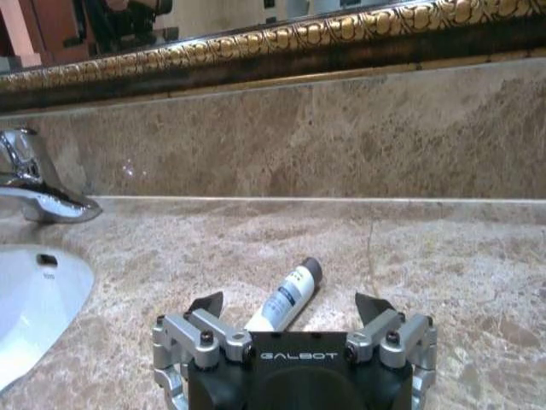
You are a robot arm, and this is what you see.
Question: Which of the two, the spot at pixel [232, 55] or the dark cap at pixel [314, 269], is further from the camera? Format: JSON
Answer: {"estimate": "spot at pixel [232, 55]"}

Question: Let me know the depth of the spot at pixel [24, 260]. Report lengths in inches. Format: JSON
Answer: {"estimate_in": 16.5}

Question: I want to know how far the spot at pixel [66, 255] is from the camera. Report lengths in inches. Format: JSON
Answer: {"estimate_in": 15.5}

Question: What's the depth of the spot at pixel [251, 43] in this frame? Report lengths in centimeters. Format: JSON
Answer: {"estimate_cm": 36.3}

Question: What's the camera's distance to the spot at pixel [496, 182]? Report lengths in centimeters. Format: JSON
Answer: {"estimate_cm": 33.2}

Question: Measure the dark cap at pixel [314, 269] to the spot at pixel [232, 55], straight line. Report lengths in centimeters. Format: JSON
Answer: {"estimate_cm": 25.1}

